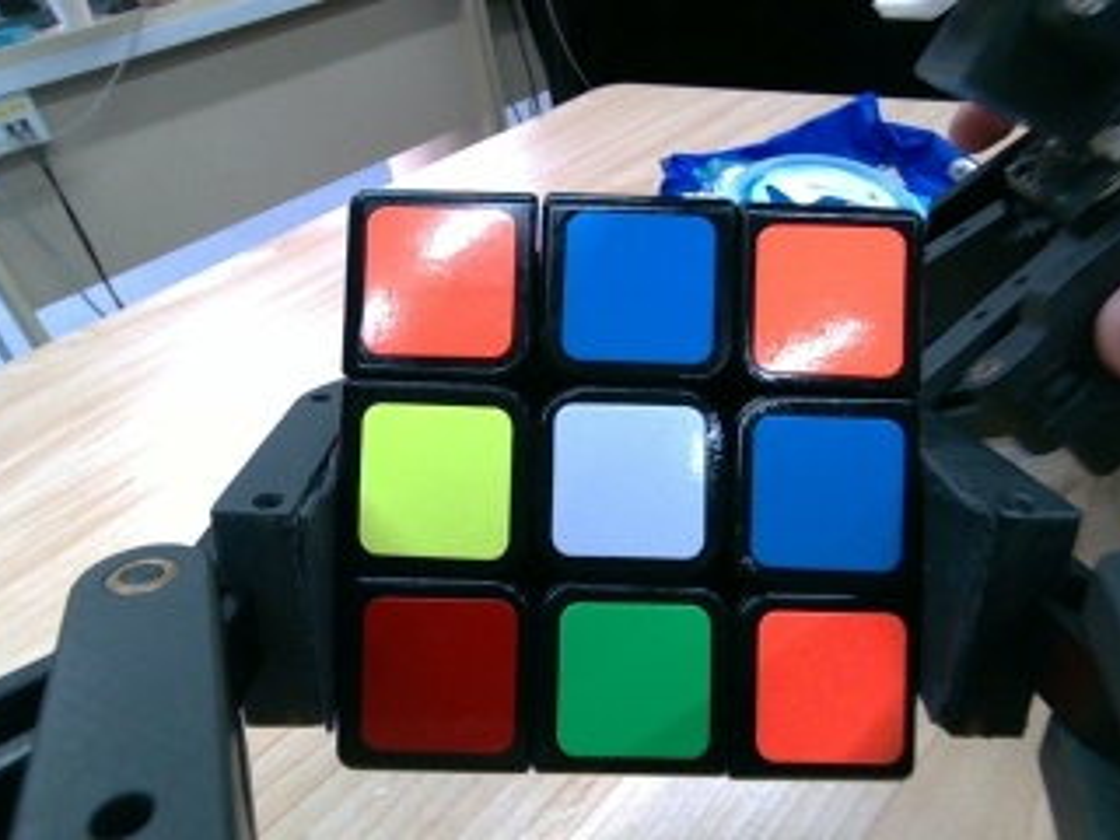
**gripper aperture needed for the cube at pixel (631, 484)? Give it in centimeters.**
6.1

**How far back from the lens is the cube at pixel (631, 484)? Give it in centimeters.**
8.0

